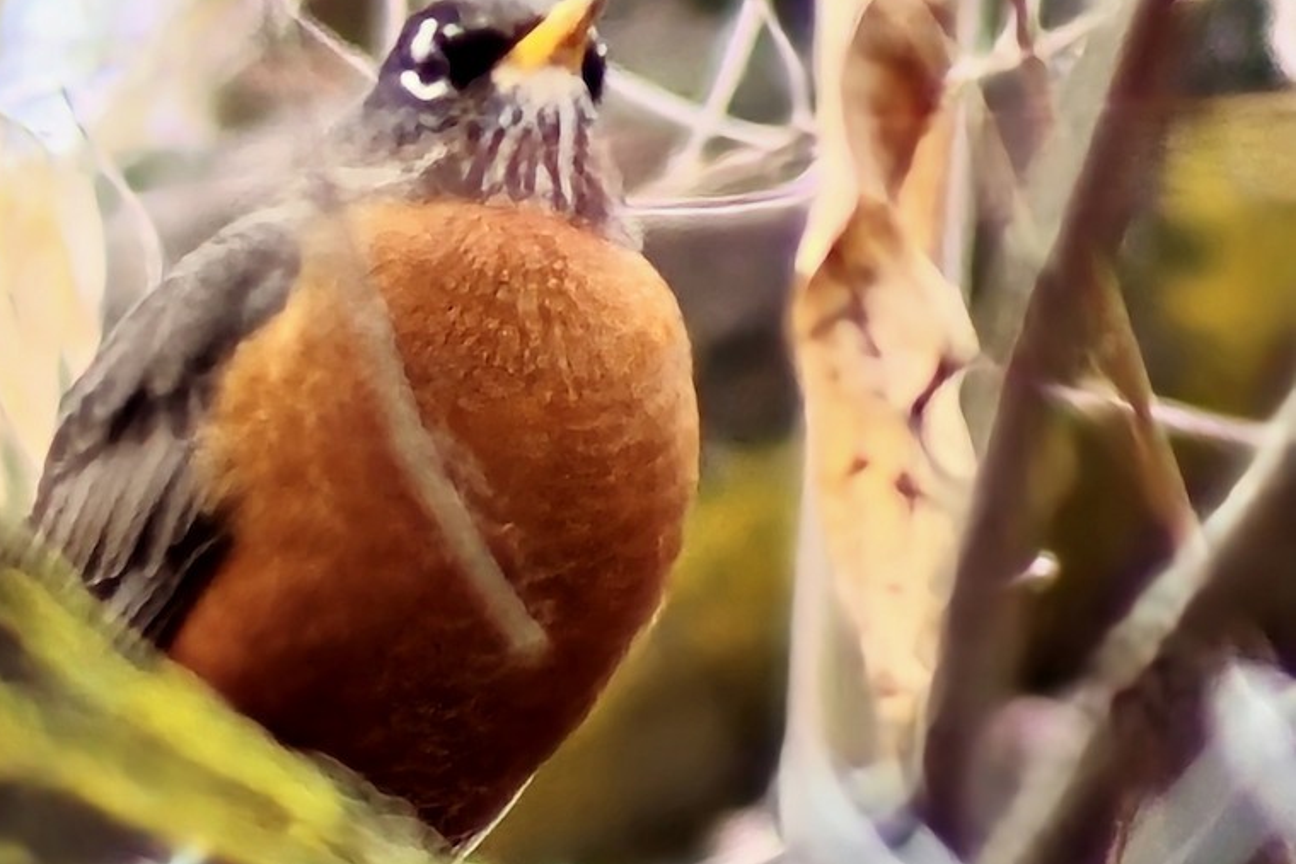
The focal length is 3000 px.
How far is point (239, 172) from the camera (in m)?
0.49
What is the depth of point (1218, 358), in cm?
46.1
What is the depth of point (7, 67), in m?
0.48
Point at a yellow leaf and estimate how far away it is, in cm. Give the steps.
Location: (885, 447)
Endpoints: (868, 201), (906, 748)
Span in pixels = √((906 − 868)² + (748 − 201)²) = 548 px
Actual span ≈ 8.5 cm
Depth = focal length × actual span / span in pixels = 3000 × 8.5 / 548 = 46.5 cm
